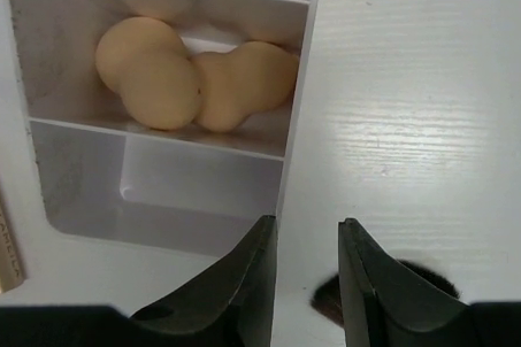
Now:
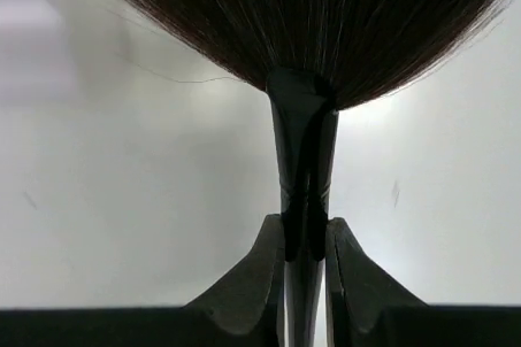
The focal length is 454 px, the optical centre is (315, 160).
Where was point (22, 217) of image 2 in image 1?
hidden
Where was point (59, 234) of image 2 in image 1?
hidden
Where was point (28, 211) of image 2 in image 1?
hidden
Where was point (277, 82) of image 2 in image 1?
moved
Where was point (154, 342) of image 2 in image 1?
on the gripper
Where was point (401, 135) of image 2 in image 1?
out of view
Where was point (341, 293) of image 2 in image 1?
on the gripper
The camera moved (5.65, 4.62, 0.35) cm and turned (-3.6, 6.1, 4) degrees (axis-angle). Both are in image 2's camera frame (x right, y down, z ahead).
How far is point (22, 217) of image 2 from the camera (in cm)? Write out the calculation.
Match in image 1: hidden, so can't triangulate
Depth ~ 24.6 cm
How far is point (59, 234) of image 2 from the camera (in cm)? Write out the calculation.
Match in image 1: hidden, so can't triangulate
Depth ~ 25.0 cm
